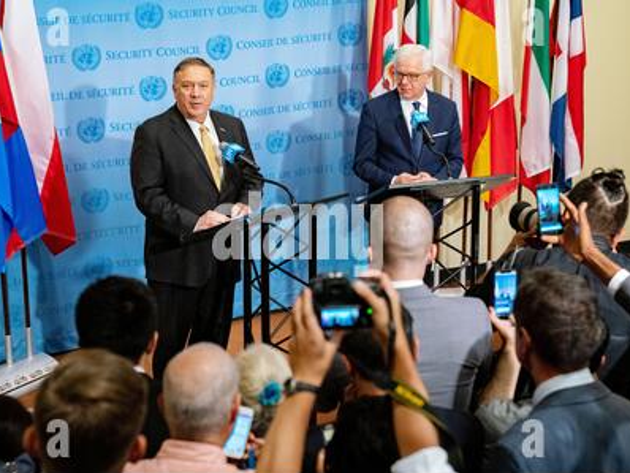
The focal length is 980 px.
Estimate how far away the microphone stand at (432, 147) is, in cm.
431.2
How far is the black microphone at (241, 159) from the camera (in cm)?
407.0
